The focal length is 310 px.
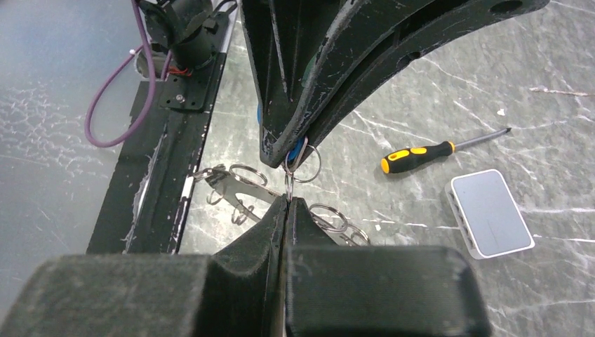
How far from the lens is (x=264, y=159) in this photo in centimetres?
15.4

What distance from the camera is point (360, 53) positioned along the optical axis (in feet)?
0.333

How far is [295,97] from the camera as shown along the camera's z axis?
0.128m

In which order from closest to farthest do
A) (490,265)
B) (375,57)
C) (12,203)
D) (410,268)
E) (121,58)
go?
(410,268) → (375,57) → (490,265) → (12,203) → (121,58)

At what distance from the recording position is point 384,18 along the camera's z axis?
8.8 centimetres

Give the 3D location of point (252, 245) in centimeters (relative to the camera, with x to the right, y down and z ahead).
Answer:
(-1.4, 2.2, 8.7)

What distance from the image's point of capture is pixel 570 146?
1.399ft

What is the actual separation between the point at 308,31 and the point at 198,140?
366 mm

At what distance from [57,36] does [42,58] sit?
4.9 centimetres

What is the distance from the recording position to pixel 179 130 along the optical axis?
0.458m

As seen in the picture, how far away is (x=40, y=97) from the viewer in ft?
1.605

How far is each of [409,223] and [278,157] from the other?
0.992 ft

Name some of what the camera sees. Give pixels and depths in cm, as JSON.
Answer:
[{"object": "table", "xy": [421, 85], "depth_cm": 47.2}, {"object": "screwdriver", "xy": [418, 152], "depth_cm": 40.4}]

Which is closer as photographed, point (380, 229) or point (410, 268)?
point (410, 268)

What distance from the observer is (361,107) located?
0.462 meters

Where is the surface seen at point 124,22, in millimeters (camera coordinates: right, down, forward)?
(-321, -260, 541)

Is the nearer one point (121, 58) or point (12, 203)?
point (12, 203)

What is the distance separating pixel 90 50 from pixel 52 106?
0.384 ft
